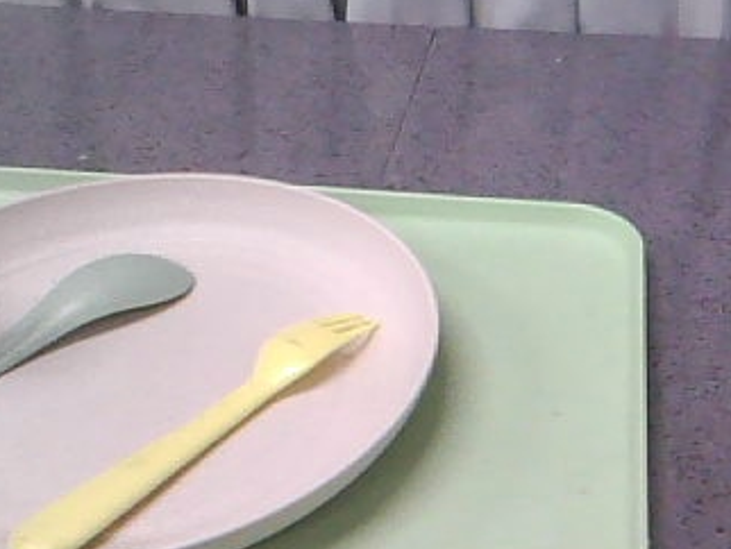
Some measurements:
Operator: how far is pixel [584, 35] from pixel [575, 416] in real life
Use centimetres. Reply in plain English.
Robot: The actual distance between pixel [575, 416] and pixel [584, 35] is close to 36.8 cm.
Operator: how far apart pixel [502, 486] and pixel [682, 470]
Use centimetres. Reply in plain English.
Robot: distance from pixel [502, 486] to pixel [682, 470] is roughly 6.4 cm
Operator: i need the depth for pixel [584, 35]
Use centimetres. Reply in plain English.
Robot: Along the camera's viewing axis, pixel [584, 35] is 70.5 cm out.
